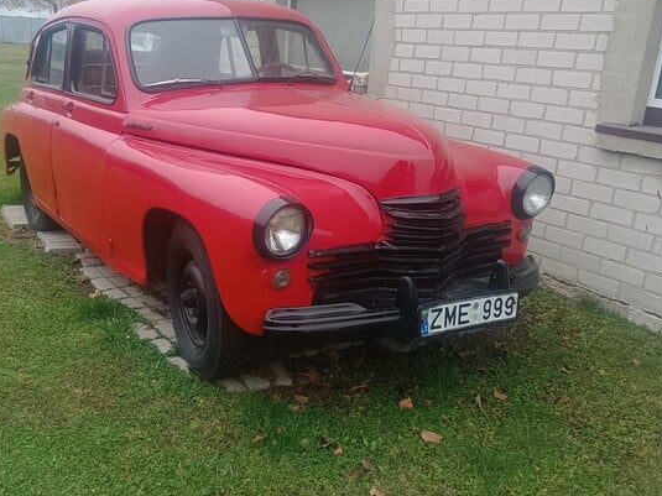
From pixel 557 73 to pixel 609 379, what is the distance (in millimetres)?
2187

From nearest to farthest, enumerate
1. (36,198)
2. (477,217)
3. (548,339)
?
(477,217), (548,339), (36,198)

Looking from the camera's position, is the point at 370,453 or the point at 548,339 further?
the point at 548,339

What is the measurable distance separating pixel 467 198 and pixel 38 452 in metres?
2.34

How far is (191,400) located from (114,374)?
0.50 metres

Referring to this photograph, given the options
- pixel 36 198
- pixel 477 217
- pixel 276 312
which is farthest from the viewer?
pixel 36 198

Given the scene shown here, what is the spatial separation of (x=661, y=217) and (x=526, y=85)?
4.48 feet

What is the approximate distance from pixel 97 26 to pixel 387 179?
2.43 meters

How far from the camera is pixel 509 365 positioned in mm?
4020

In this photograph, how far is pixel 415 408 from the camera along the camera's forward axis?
11.6ft

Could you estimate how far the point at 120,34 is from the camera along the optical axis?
4.31 meters

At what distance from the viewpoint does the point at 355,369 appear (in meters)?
3.87

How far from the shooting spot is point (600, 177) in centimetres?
487

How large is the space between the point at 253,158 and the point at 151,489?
5.27ft

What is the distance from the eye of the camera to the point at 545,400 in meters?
3.69

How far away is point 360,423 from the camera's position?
132 inches

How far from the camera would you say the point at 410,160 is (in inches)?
130

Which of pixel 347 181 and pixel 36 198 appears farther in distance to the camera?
pixel 36 198

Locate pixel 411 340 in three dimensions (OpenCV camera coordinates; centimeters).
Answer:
(36, 43, 330)

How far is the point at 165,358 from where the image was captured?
3.83 meters

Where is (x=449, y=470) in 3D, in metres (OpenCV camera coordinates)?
(0.50, 0.95, 3.05)

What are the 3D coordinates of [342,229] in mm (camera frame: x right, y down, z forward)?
(45, -80, 3110)
